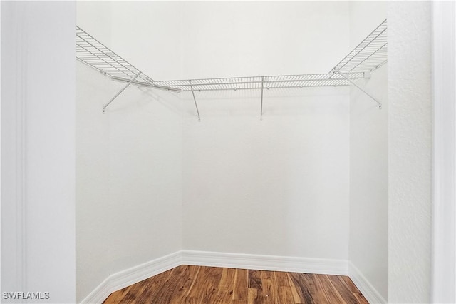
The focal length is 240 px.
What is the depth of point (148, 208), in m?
1.78
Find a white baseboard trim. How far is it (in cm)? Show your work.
Location: (266, 262)
Opposite edges: (183, 257), (347, 267)
Span in pixels = sqrt((347 - 183)**2 + (267 - 257)**2) = 164 px
Real span ~ 126.4 cm
Distance = focal length * real span / span in pixels = 240 * 126.4 / 164 = 185.0 cm
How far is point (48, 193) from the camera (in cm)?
60.2
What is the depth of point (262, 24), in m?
1.90
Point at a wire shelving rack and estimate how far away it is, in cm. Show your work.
Location: (333, 78)
Opposite edges: (80, 61), (386, 61)
Span in pixels = 386 - 80 = 306 px
Real span ~ 204.7 cm
Distance = focal length * real span / span in pixels = 240 * 204.7 / 306 = 160.5 cm
